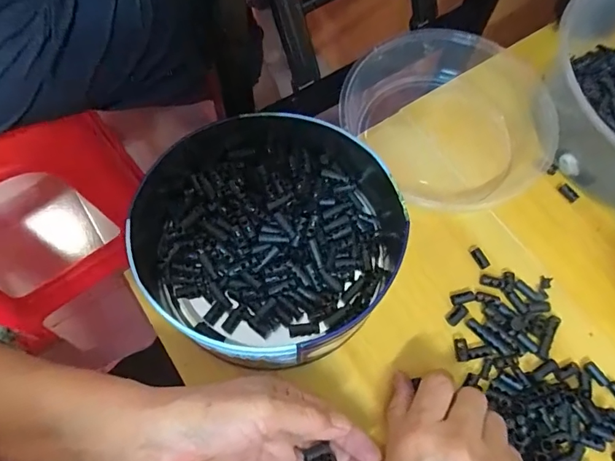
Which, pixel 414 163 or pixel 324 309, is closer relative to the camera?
pixel 324 309

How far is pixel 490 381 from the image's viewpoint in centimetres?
34.4

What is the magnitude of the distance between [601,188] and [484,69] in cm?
16.5

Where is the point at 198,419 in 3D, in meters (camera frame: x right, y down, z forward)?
(-0.062, 0.109, 0.254)

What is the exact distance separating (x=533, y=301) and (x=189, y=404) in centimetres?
28.1

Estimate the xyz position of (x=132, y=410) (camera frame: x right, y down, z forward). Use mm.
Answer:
(-100, 103, 253)

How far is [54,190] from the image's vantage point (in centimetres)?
94.5

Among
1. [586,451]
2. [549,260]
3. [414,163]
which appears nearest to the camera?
[586,451]

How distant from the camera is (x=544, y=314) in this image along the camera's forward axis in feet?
1.190

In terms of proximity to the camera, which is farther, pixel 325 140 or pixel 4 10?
pixel 4 10

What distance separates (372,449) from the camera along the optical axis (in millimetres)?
302

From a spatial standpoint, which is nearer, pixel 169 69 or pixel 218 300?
pixel 218 300

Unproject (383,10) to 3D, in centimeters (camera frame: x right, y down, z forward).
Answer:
(15.1, -43.9, 88.2)

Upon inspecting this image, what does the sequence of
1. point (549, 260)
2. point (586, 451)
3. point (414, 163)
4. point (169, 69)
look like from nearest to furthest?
point (586, 451), point (549, 260), point (414, 163), point (169, 69)

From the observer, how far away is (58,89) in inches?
18.71

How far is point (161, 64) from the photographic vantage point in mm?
513

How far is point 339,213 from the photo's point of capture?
378mm

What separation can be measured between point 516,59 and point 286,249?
325mm

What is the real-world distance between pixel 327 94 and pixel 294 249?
20.2cm

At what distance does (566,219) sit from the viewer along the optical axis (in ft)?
1.316

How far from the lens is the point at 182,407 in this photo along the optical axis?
0.256m

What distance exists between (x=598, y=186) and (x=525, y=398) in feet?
0.671

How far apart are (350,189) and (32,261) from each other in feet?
3.033
